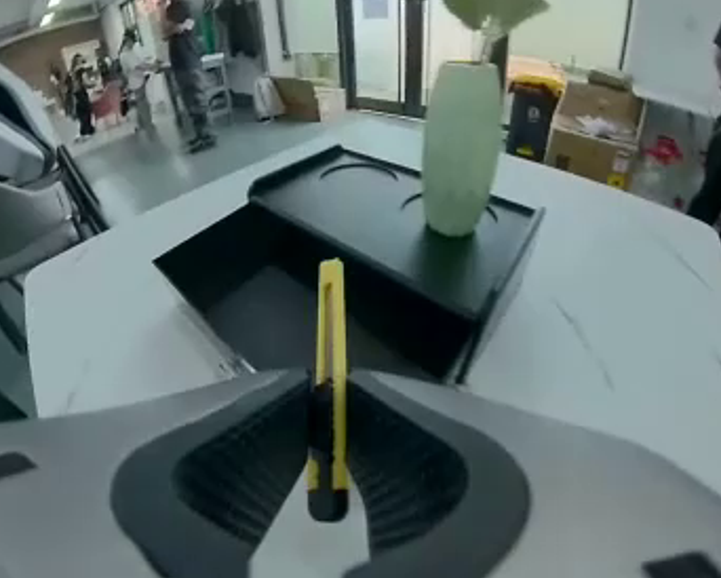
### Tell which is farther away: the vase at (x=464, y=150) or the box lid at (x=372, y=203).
The box lid sits farther back.

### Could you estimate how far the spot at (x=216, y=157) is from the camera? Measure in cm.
It's roughly 237.5 centimetres from the lens.

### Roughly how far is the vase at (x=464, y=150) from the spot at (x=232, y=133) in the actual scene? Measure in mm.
Roughly 3223 millimetres.

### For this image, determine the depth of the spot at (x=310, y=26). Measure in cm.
The depth is 271.4 centimetres.

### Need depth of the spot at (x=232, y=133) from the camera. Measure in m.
It's about 2.753 metres away.

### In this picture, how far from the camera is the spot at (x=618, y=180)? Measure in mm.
Around 1404 millimetres.

